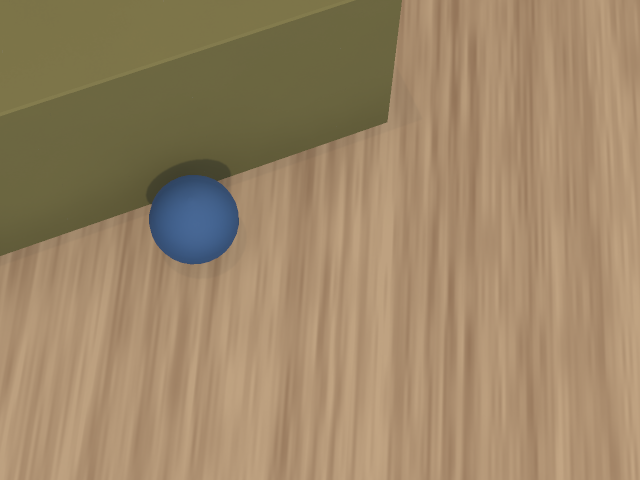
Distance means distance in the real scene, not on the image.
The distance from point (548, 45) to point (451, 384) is 6.4 in.
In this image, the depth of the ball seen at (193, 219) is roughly 18.0 in.
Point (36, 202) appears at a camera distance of 18.1 in.
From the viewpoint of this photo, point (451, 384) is 18.4 in away.
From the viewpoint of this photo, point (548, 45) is 20.9 in away.
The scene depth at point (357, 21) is 17.2 in.
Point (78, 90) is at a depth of 16.0 in.
